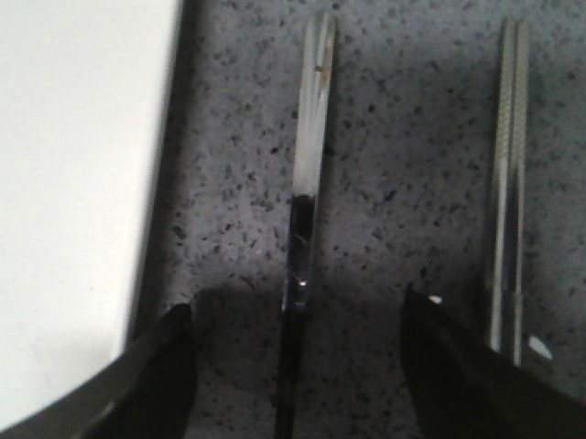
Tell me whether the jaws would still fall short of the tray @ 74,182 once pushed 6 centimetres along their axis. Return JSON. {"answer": false}
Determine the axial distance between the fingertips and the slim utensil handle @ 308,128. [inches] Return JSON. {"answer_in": 1.2}
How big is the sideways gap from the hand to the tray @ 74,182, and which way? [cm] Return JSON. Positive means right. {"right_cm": -6.5}
